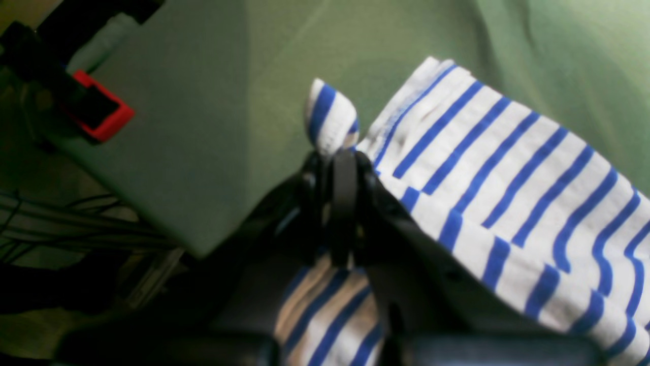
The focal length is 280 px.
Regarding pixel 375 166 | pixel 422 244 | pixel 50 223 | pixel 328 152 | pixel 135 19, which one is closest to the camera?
pixel 422 244

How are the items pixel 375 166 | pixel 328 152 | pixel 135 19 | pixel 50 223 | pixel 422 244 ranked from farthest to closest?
1. pixel 50 223
2. pixel 135 19
3. pixel 375 166
4. pixel 328 152
5. pixel 422 244

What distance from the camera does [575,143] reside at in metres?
0.163

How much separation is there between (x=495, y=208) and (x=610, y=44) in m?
0.155

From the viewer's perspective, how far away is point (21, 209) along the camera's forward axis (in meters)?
0.419

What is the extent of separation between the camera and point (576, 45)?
0.622ft

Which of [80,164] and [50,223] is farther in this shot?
[50,223]

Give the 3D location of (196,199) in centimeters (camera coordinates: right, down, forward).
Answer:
(-7.9, 0.8, 16.3)

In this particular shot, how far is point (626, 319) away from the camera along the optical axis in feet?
0.440

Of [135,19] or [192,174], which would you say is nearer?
[192,174]

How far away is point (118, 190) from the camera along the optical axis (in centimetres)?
16.7

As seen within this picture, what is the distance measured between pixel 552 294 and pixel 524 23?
0.602 feet

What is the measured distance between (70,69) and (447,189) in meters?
0.275

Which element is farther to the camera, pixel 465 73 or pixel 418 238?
pixel 465 73

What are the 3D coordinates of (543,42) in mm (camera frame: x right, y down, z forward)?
(149, -100, 191)

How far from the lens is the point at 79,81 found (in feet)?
0.577

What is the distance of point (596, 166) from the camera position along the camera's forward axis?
0.525ft

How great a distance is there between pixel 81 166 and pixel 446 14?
0.270m

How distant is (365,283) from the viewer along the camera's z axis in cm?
14.5

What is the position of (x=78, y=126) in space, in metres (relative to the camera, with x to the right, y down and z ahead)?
(-0.164, -0.038, 0.177)

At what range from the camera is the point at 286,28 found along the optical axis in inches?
7.86

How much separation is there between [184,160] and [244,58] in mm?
82

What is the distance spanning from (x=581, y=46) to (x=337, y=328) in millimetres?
247
